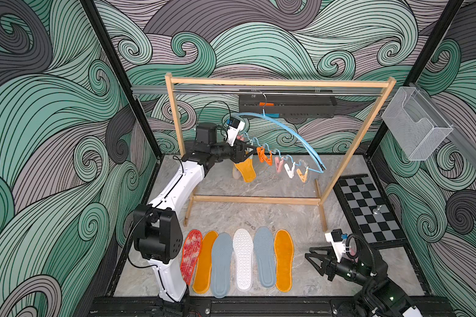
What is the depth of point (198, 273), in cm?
83.1
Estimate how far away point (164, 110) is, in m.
1.066
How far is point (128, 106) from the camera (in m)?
1.002
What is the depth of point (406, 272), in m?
0.840
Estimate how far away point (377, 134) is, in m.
1.162
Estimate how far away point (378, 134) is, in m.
1.151
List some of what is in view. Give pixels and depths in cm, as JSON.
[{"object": "red patterned insole", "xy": [192, 242], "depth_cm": 90.6}, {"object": "beige insole", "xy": [236, 173], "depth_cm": 99.5}, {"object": "white insole", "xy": [243, 245], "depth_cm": 89.7}, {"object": "wooden clothes rack", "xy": [321, 202], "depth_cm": 100.4}, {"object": "black white chessboard", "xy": [372, 217], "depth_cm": 94.1}, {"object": "black base rail", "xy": [109, 310], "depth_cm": 76.6}]
